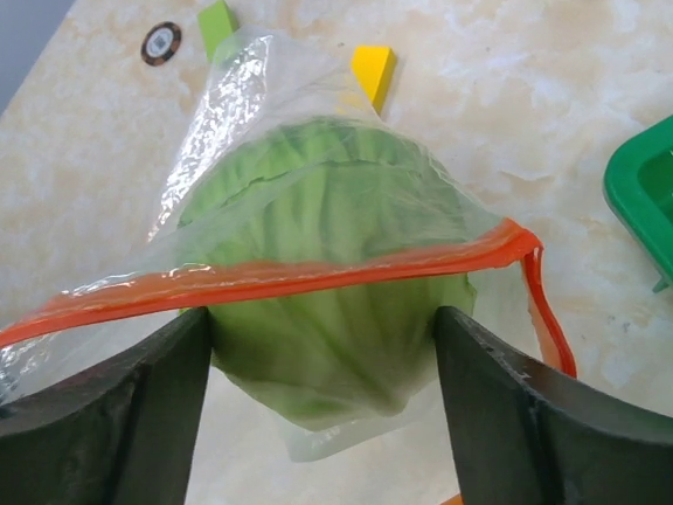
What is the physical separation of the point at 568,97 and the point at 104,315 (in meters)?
0.258

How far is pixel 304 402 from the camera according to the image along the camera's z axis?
135 millimetres

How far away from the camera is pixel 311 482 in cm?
27.3

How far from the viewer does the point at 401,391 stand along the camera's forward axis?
0.458 feet

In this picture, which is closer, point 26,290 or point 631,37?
point 631,37

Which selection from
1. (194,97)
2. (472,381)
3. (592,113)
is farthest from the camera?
(194,97)

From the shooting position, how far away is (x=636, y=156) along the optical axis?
0.627ft

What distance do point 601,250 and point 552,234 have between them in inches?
0.94

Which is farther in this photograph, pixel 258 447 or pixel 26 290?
pixel 26 290

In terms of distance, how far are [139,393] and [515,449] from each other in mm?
62

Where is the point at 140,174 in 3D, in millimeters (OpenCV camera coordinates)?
(-149, -59, 384)

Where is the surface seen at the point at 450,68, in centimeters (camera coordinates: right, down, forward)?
(6.9, -11.1, 30.2)

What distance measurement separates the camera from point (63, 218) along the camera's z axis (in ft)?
1.338

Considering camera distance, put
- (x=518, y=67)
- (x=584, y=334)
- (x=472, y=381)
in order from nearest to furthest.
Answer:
1. (x=472, y=381)
2. (x=584, y=334)
3. (x=518, y=67)

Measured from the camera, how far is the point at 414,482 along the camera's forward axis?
252 mm

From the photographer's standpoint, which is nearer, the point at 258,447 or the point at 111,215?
the point at 258,447

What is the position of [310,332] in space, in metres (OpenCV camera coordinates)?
(-0.007, 0.020, 0.126)

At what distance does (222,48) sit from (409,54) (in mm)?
137

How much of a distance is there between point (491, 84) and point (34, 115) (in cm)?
40.6

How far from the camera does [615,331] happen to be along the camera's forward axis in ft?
0.766

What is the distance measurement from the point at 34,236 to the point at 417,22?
34.4cm

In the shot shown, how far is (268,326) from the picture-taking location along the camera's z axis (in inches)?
5.00

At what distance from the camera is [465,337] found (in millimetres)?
114
